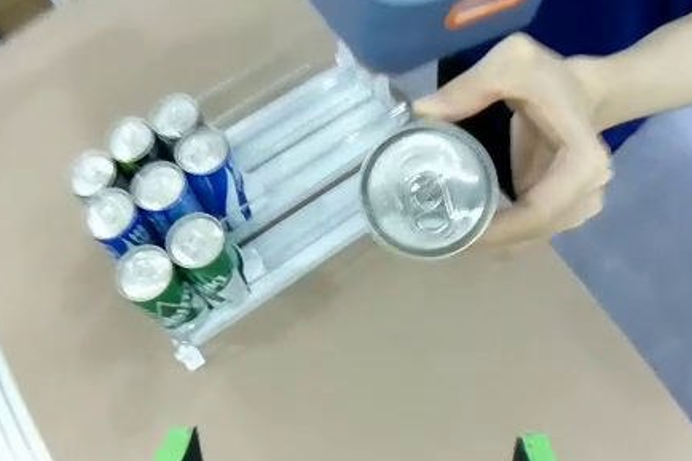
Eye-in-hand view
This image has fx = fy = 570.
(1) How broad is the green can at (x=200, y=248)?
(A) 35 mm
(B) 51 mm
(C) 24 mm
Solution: B
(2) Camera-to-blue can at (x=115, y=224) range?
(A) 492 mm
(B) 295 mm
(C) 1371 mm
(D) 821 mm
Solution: A
